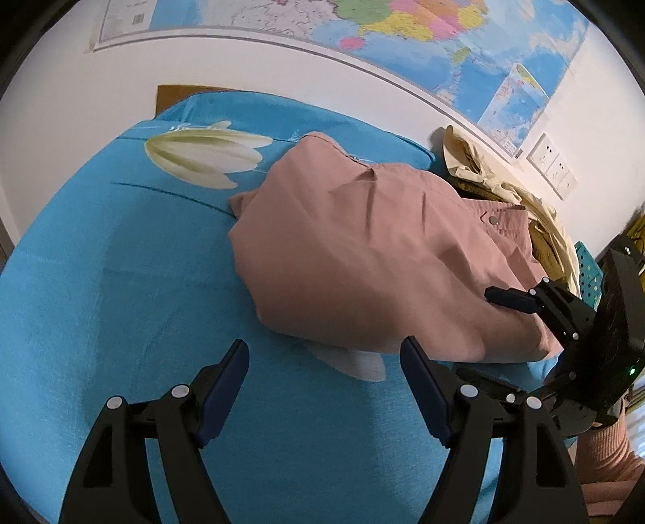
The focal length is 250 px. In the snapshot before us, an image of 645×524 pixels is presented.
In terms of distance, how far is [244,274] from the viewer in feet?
0.403

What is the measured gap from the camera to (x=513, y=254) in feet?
0.928

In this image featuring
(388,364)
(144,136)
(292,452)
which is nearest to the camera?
(292,452)

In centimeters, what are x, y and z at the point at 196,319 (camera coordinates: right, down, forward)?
(-7.7, 2.4, 13.6)

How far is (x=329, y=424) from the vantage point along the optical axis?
128mm

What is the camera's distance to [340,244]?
0.459ft

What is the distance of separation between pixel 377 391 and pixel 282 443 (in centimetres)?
7.1

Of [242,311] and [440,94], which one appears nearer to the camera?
[242,311]

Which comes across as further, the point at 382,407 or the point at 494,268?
the point at 494,268

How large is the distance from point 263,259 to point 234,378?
6.0 centimetres

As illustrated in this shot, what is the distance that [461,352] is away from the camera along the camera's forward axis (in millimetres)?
156

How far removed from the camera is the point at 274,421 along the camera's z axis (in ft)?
0.393

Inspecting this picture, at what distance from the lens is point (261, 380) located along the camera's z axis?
0.430 feet

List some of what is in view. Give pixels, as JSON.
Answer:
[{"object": "dusty-pink garment", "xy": [363, 250]}, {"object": "map", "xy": [403, 28]}, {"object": "blue bedsheet", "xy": [100, 282]}]

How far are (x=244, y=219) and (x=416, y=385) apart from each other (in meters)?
0.125

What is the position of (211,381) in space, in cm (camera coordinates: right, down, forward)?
(-4.0, 3.6, 7.8)

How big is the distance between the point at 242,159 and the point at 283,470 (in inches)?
11.26

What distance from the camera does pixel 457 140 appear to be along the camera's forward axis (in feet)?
1.175
